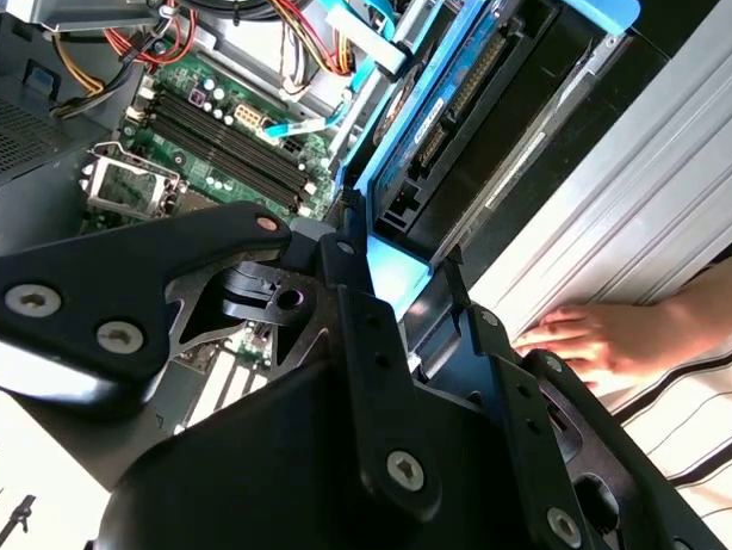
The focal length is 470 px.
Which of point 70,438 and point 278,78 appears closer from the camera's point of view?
point 70,438

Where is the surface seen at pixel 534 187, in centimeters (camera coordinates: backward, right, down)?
(-23.3, 8.4, -4.3)

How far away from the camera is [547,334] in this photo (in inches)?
18.14

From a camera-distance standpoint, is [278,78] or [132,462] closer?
[132,462]

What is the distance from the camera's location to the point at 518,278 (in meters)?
0.46

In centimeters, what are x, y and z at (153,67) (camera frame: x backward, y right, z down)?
(-35.0, -16.0, -15.6)

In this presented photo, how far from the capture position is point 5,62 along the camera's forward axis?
0.37m

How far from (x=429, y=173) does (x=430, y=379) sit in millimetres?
60

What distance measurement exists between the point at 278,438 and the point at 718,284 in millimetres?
537

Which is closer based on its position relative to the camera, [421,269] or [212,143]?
[421,269]

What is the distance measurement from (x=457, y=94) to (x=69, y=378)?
0.11 meters

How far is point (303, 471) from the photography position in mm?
64

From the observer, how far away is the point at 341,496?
2.48 inches

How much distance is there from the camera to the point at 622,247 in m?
0.44

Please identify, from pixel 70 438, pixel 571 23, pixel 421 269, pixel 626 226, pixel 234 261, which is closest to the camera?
pixel 70 438

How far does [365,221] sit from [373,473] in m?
0.09

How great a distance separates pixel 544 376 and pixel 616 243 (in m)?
0.38

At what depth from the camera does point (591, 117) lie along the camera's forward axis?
0.708 ft

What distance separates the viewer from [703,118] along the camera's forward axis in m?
0.38

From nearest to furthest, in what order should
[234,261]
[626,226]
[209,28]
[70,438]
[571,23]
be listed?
[70,438] < [234,261] < [571,23] < [209,28] < [626,226]

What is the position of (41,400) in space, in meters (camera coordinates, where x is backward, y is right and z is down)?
(-0.062, -0.043, 0.017)

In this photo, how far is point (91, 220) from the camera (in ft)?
1.39
